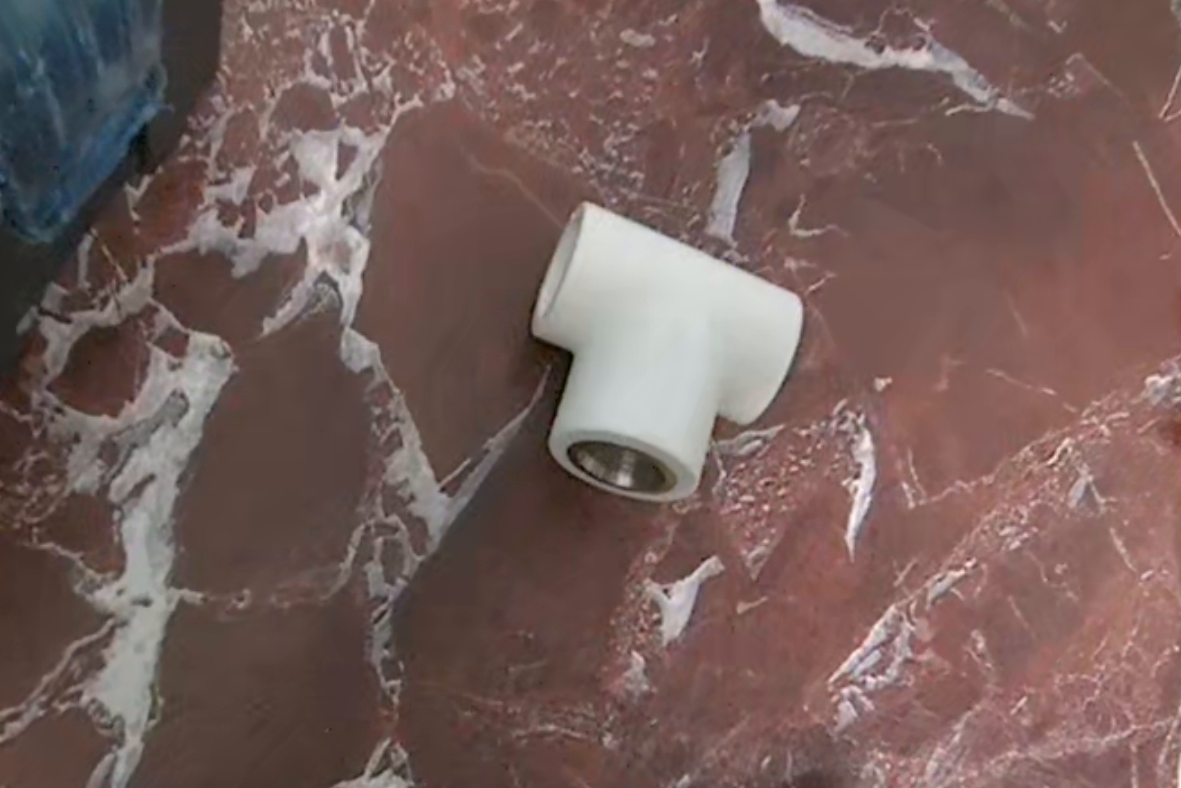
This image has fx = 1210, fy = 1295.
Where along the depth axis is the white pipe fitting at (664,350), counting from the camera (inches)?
It's 12 in away.

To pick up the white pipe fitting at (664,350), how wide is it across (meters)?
roughly 0.06 m

